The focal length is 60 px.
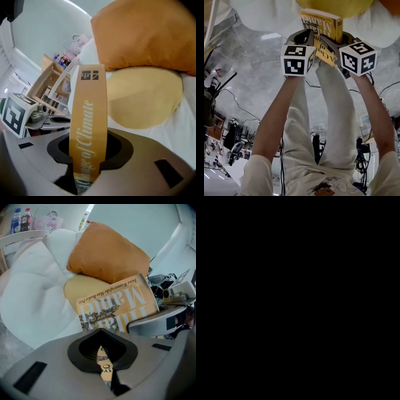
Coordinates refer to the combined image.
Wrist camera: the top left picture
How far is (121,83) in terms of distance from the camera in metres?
0.247

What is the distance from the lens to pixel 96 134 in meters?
0.064

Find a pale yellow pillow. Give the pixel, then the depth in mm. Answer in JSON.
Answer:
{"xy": [146, 96], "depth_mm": 152}

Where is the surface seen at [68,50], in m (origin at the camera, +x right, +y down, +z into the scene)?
(-0.402, -0.685, 0.637)

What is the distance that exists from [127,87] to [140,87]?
0.052 meters

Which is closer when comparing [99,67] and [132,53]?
[99,67]

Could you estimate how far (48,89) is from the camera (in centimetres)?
148.3

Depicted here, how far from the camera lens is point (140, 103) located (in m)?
0.155

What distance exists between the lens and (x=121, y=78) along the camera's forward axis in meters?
0.263

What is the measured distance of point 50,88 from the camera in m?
1.461

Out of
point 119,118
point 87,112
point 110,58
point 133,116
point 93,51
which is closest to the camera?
point 87,112

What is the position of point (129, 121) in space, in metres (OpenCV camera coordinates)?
(0.087, 0.065, 0.144)

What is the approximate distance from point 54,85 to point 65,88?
800 millimetres

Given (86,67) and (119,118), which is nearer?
(86,67)

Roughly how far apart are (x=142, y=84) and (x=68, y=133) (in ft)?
0.810

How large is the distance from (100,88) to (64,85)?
3.935ft

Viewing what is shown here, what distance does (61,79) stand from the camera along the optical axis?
34.4cm

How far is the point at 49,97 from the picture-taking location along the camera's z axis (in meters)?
0.417
